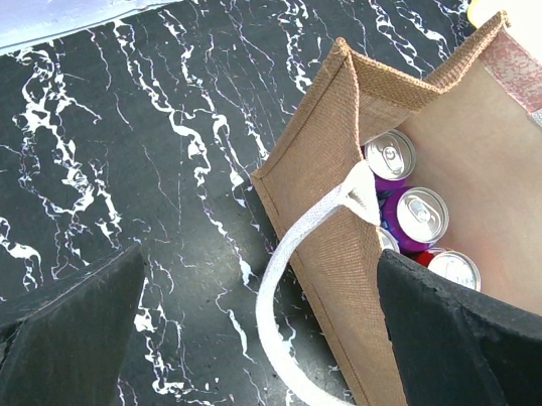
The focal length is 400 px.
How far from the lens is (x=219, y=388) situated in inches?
16.31

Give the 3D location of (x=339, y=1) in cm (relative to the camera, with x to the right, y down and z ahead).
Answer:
(9.7, -28.7, 56.4)

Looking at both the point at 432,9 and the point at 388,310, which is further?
the point at 432,9

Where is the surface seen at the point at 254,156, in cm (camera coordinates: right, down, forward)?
(-2.0, -5.7, 48.5)

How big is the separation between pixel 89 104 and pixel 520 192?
18.16 inches

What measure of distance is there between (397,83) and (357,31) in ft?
1.18

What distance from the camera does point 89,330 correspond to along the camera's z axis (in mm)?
102

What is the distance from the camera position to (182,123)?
1.572 feet

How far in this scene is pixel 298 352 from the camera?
1.436 feet

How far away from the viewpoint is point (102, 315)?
4.32 inches

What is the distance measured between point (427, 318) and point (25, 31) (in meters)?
0.55

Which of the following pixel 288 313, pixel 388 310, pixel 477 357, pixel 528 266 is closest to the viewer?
pixel 477 357

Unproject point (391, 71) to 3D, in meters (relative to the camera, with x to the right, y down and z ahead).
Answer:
(0.071, -0.078, 0.234)

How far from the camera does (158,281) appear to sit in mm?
429

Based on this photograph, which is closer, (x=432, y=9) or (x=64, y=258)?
(x=64, y=258)

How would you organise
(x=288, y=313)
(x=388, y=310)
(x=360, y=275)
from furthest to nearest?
(x=288, y=313) → (x=360, y=275) → (x=388, y=310)

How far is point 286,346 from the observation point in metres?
0.44

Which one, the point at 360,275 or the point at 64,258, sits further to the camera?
the point at 64,258

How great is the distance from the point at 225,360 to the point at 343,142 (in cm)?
28.5

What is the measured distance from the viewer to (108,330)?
0.374 ft

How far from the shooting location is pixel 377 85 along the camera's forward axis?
0.820 feet

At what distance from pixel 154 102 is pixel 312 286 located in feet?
0.95

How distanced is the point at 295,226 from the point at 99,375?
0.16 meters
